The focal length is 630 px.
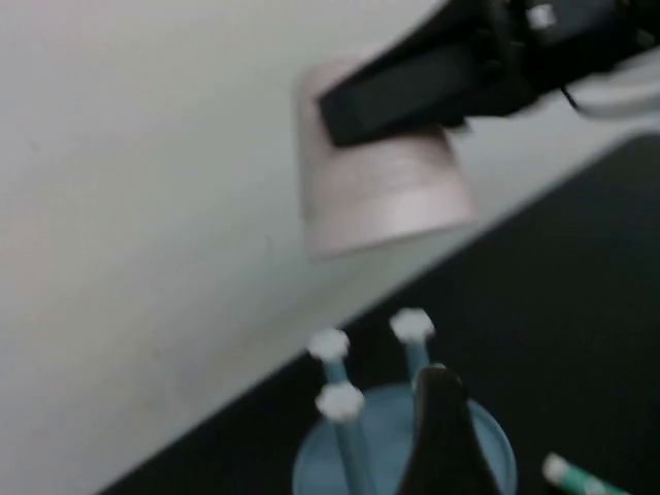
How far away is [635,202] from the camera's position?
3.001 feet

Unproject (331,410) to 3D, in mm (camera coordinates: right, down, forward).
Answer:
(-1, 111, 443)

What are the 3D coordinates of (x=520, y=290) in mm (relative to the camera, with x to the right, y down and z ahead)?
(230, 45, 773)

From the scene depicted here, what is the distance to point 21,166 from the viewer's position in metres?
0.46

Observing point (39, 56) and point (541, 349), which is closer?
point (39, 56)

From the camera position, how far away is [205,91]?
54.2 centimetres

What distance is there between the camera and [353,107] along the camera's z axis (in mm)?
275

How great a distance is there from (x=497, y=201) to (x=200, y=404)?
1.704ft

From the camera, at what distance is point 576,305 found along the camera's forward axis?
2.392 feet

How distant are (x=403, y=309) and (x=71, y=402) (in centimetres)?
39.1

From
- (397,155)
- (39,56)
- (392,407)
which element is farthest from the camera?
(392,407)

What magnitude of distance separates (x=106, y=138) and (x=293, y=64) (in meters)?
0.19

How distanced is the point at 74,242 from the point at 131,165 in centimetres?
7.7

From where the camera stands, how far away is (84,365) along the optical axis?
55.4 centimetres

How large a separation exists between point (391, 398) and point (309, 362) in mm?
114

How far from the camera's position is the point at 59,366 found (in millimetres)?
539

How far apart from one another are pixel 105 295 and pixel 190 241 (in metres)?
0.09

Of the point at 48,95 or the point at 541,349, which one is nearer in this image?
the point at 48,95

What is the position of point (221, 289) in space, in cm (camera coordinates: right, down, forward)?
(-11.1, 3.6, 62.8)

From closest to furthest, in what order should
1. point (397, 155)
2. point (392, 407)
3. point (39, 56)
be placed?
point (397, 155), point (39, 56), point (392, 407)

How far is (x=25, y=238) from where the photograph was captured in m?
0.48

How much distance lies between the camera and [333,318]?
0.75 metres

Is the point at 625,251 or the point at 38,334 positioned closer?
the point at 38,334
